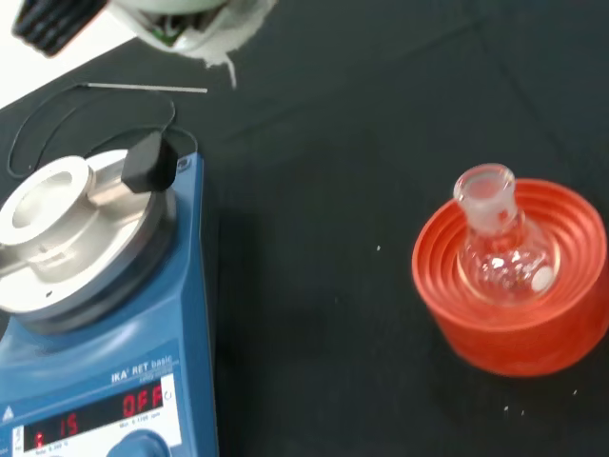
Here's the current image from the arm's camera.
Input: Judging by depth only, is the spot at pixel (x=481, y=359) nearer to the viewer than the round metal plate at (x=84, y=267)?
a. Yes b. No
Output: a
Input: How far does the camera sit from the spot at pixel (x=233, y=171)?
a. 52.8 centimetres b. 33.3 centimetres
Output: a
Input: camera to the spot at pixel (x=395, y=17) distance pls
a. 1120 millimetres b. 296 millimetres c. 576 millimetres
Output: c
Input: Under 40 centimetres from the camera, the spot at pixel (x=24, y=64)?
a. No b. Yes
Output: a
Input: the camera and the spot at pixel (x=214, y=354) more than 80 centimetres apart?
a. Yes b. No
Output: b
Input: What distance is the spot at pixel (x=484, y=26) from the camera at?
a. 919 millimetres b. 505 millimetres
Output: b
